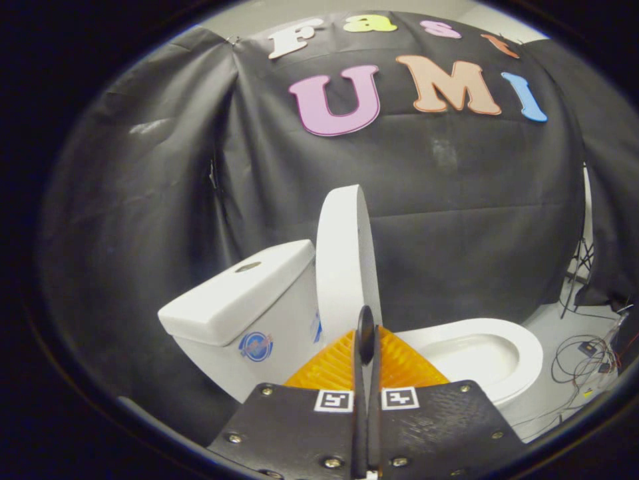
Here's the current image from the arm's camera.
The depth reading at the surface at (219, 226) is 657 millimeters.
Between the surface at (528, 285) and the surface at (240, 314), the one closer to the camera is the surface at (240, 314).
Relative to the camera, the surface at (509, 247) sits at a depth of 561 millimeters.
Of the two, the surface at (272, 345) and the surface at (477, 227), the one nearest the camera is the surface at (272, 345).
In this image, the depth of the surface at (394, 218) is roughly 665 millimeters.
